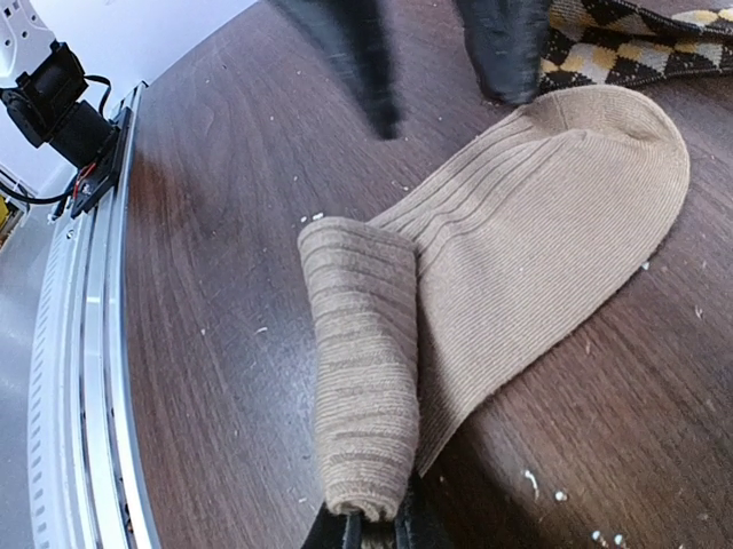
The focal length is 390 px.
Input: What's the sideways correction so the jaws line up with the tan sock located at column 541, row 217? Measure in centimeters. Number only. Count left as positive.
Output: -5.1
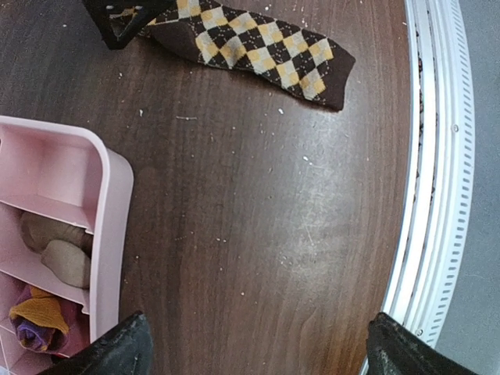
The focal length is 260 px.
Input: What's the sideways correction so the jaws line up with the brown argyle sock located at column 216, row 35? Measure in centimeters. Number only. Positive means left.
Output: 4.4
